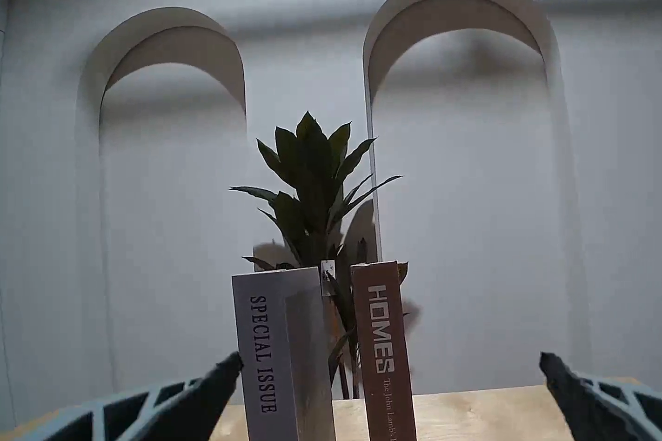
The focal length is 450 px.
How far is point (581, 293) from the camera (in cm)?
177.8
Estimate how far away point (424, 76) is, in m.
1.97
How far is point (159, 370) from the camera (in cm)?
194.4
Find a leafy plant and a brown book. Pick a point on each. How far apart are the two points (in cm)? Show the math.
Leafy plant: pixel (311, 159), depth: about 146.9 cm
Brown book: pixel (373, 281), depth: about 38.2 cm
Difference across the image: about 40.9 cm
Depth difference = 146.9 - 38.2 = 108.7 cm
Total distance = sqrt(difference across the image^2 + depth difference^2) = sqrt(40.9^2 + 108.7^2) = 116.1 cm
